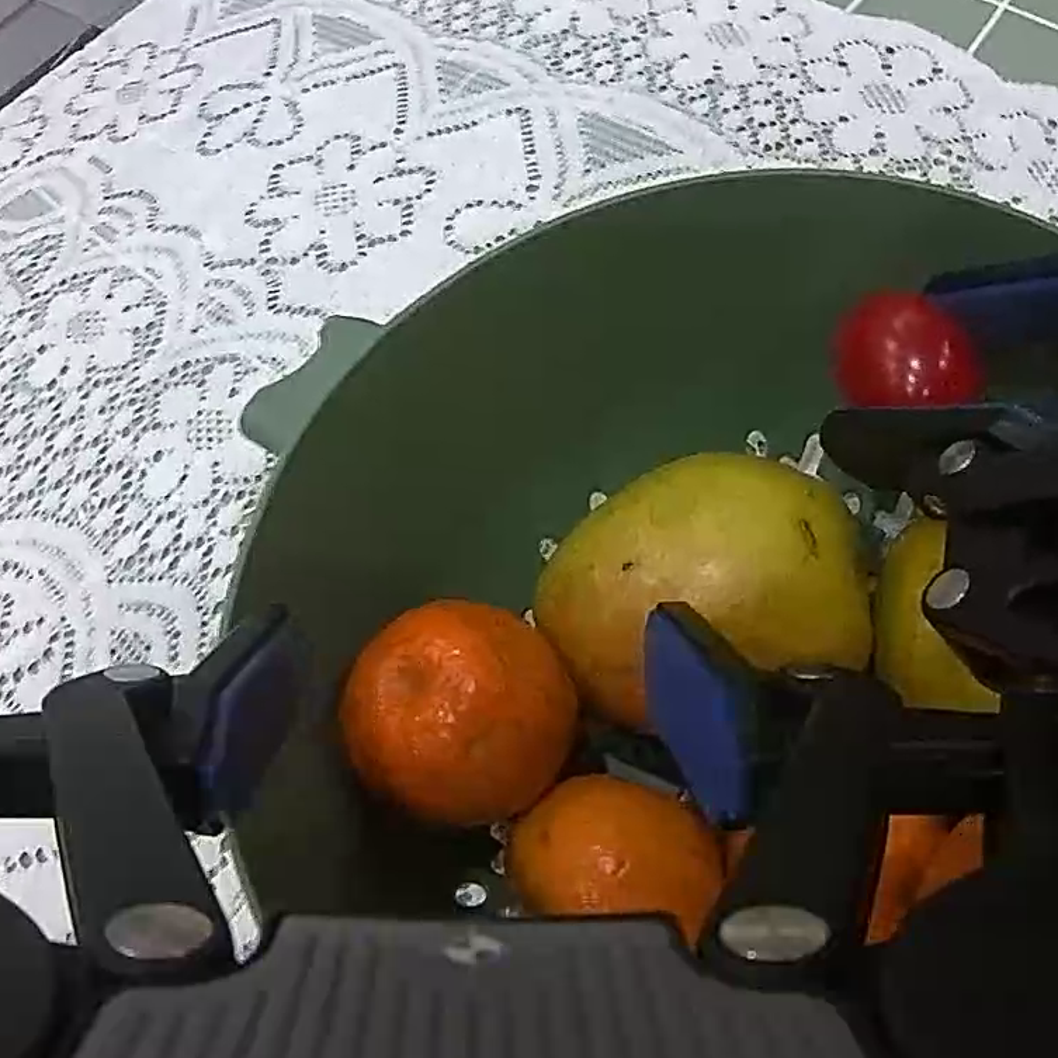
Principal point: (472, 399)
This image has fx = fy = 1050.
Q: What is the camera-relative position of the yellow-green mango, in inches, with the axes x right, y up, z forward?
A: (1.8, -1.3, 7.3)
